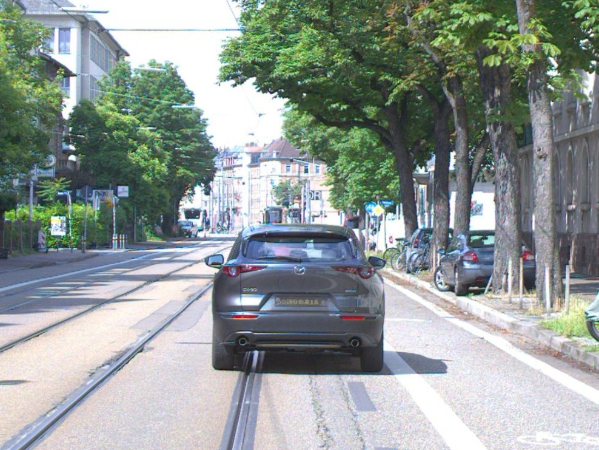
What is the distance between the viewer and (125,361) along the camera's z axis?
23060 millimetres

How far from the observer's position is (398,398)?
1847 centimetres

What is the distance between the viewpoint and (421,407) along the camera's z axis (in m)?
17.6

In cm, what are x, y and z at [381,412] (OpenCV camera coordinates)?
(68, 156, 1740)

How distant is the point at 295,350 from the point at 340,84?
5175cm

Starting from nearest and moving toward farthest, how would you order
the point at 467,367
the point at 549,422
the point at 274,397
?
the point at 549,422, the point at 274,397, the point at 467,367

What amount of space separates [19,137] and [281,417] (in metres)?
58.4

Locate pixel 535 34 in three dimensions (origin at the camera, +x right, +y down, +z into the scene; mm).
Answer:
(4315, -3454, 38121)

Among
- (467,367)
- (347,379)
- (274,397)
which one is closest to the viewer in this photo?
(274,397)

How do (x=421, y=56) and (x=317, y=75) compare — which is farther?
(x=317, y=75)

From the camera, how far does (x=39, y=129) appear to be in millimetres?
74108

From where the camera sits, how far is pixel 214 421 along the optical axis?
16.1 m

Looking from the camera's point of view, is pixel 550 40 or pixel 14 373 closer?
pixel 14 373

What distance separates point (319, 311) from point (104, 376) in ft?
7.78

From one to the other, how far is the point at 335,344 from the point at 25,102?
2201 inches

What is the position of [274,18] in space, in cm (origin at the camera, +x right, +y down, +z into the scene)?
(-85, -702, 7137)

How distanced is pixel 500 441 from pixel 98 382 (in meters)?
5.87

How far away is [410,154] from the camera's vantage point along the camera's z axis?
77015 millimetres

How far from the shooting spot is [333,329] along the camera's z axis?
67.2 feet

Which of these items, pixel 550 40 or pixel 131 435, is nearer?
pixel 131 435

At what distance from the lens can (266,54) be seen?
7072 cm

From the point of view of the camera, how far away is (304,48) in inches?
2716

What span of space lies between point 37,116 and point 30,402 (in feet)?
192
